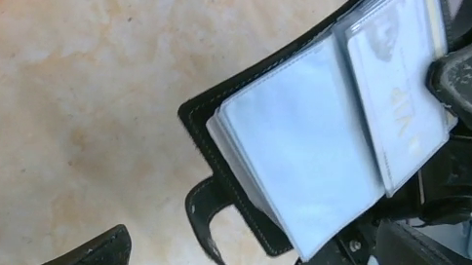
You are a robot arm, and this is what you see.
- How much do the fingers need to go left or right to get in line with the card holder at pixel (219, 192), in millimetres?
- left: 18 millimetres
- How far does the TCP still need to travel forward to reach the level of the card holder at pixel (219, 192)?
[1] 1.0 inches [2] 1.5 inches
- [2]
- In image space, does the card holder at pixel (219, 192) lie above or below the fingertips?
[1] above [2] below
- [1]
